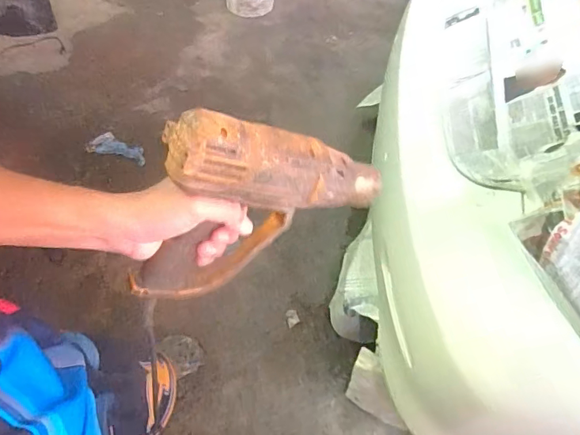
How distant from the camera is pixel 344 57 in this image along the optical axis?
196.1 centimetres

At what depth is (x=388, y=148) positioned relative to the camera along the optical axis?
1054mm

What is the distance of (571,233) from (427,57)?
72.8 centimetres

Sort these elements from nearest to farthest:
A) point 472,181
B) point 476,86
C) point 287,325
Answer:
point 472,181
point 476,86
point 287,325

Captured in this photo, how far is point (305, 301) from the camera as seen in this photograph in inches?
56.28

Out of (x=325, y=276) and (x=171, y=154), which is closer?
(x=171, y=154)

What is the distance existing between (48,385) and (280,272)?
1.120m

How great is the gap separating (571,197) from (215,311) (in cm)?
102.8

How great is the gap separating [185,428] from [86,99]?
1382 mm

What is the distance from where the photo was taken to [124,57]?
190.2 cm

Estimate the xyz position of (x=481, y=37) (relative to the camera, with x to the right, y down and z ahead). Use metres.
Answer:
(0.428, -0.410, 1.030)

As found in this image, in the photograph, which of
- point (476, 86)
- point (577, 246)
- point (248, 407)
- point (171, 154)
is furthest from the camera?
point (248, 407)

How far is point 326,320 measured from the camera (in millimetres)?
1409

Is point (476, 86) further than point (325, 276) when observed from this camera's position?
No

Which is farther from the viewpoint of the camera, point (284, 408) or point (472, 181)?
point (284, 408)

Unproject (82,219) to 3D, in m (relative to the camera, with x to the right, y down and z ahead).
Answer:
(-0.183, 0.002, 0.373)

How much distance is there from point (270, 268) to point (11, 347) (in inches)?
44.88

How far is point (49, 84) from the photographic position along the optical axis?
6.015ft

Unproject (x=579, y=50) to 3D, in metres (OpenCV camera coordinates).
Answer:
(0.525, -0.308, 0.857)

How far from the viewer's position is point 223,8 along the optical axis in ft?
6.831

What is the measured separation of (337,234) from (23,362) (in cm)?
120.2

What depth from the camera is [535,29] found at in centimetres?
94.8

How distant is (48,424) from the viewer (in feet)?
0.992
